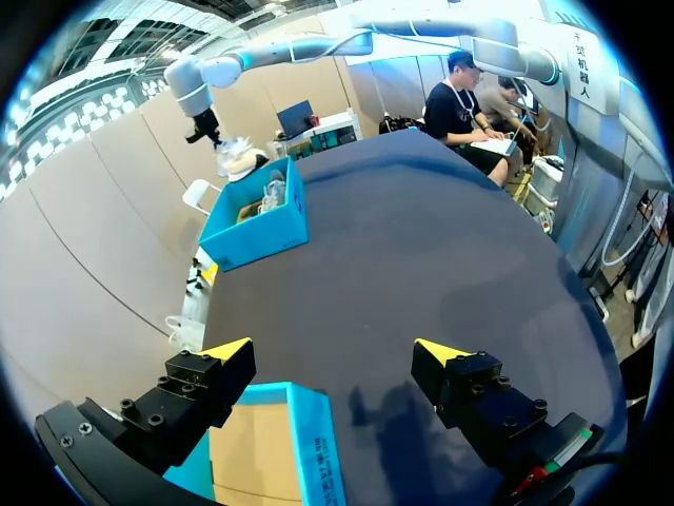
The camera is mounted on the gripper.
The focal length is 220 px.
Point 361,444 has a depth from the camera of 0.272 m.
The distance from the camera to point 436,324 is 0.376 m.
Point 306,103 is farther from the camera than point 245,241 by 0.976 m.
Seen from the camera, point 441,337 lies at a depth of 0.356 m.
For point 250,181 versus point 324,225, the deeper object is point 250,181.
